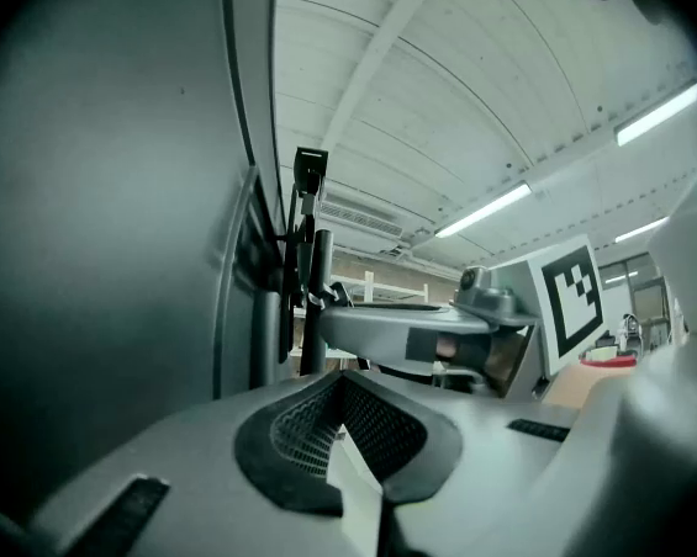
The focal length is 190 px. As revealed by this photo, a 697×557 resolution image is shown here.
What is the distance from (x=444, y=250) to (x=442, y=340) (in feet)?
12.936

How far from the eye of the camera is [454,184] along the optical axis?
1904 millimetres

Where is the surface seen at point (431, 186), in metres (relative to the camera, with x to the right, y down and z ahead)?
(0.981, -1.081, 2.001)

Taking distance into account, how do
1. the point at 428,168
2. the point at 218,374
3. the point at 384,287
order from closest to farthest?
the point at 218,374 < the point at 428,168 < the point at 384,287

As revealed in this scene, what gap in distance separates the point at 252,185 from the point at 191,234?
13.0 centimetres

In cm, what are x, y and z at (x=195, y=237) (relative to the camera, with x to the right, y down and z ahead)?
(-10.5, -2.9, 10.4)

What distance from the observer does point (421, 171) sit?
181.2 centimetres

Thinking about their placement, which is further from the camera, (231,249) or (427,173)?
(427,173)

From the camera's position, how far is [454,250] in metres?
3.475

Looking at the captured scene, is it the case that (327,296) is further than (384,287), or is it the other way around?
(384,287)

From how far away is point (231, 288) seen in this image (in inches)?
6.89

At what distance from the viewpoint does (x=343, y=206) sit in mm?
2224

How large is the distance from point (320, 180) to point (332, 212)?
162.1 centimetres

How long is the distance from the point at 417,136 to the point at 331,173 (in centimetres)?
97.4

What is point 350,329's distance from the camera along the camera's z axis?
108 mm

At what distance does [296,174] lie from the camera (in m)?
0.673

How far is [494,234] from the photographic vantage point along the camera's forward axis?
2745 mm

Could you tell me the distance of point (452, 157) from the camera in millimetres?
1569

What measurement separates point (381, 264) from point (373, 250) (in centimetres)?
40.2

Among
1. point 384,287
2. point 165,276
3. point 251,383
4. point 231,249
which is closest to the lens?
point 165,276

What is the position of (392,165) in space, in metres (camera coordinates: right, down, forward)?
(0.476, -1.184, 1.783)

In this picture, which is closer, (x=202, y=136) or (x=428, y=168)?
(x=202, y=136)

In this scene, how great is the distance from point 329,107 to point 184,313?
1.803 m
